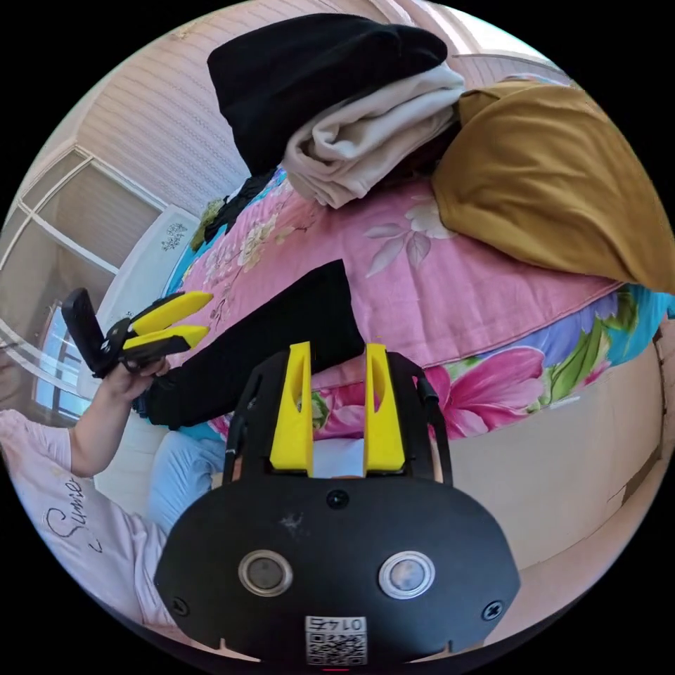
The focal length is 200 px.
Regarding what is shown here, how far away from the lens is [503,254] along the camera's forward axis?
15.5 centimetres

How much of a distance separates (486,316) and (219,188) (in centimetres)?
224.5

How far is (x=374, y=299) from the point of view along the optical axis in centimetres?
21.1

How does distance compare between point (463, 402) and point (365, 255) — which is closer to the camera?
point (463, 402)

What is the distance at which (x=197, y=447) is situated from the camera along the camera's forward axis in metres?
0.431

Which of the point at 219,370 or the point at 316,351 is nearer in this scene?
the point at 316,351

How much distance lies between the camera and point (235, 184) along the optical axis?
1313mm

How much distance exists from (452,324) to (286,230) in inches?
14.47

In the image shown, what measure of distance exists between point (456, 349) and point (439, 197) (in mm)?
217

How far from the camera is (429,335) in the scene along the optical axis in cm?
17.5

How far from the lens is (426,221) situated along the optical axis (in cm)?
21.1

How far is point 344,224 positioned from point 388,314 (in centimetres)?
18.4

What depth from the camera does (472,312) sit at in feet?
0.524

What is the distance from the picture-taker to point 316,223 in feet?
1.050

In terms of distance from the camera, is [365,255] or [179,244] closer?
[365,255]

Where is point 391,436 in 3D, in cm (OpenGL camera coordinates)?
(1.9, -3.4, -6.7)

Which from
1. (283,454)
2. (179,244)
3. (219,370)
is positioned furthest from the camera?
(179,244)

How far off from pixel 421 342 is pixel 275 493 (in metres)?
0.169

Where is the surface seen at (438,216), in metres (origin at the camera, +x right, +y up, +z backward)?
(0.129, 0.167, -0.205)

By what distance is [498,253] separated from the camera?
0.158 meters

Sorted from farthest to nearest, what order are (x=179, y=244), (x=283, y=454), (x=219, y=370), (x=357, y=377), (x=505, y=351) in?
(x=179, y=244) → (x=219, y=370) → (x=357, y=377) → (x=505, y=351) → (x=283, y=454)

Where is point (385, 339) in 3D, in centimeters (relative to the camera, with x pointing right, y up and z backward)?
(4.6, 0.5, -19.3)

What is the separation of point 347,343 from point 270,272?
9.10 inches
